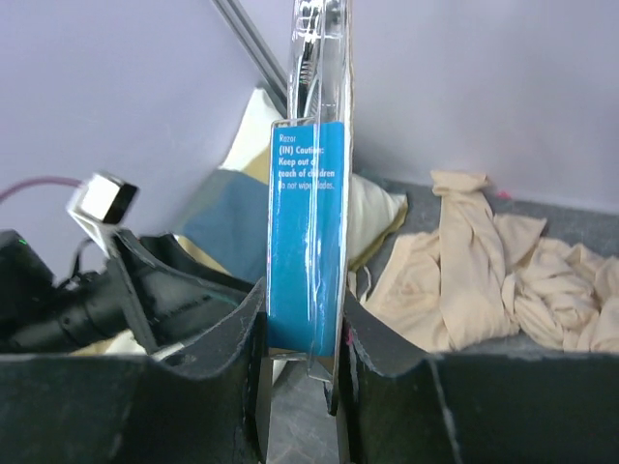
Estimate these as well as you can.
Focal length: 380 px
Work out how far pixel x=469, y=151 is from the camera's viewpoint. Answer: 639 millimetres
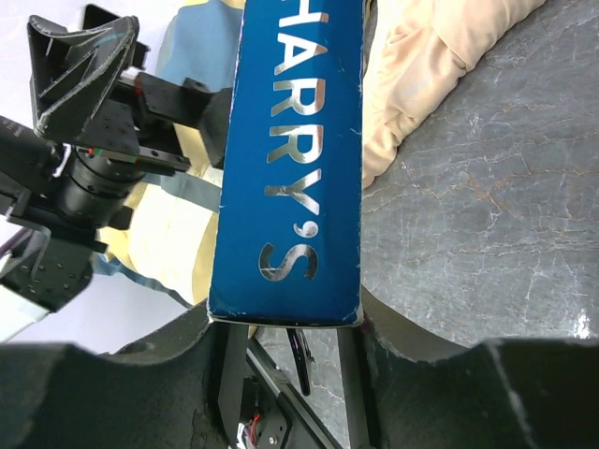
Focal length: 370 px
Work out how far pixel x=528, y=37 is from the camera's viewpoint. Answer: 327 millimetres
